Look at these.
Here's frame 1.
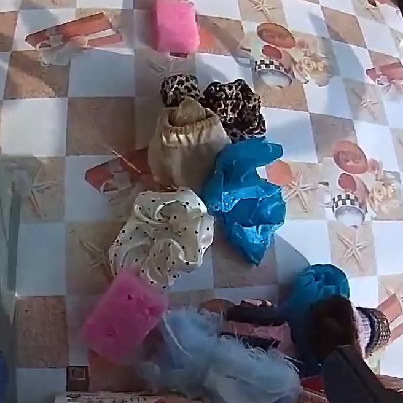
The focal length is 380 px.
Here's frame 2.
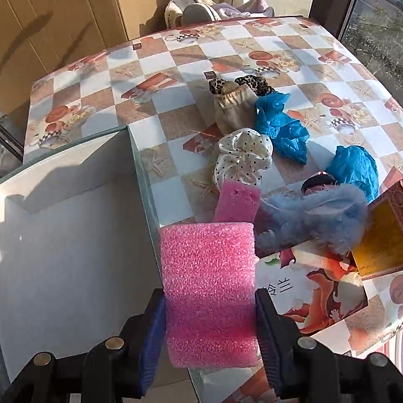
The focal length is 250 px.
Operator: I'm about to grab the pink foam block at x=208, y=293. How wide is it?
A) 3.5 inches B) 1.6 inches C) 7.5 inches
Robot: B) 1.6 inches
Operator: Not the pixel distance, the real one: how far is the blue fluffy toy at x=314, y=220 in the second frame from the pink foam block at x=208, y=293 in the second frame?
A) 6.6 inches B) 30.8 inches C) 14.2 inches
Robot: A) 6.6 inches
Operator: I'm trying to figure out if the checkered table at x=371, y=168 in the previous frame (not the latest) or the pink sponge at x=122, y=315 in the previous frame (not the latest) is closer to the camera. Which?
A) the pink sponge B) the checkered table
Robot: A) the pink sponge
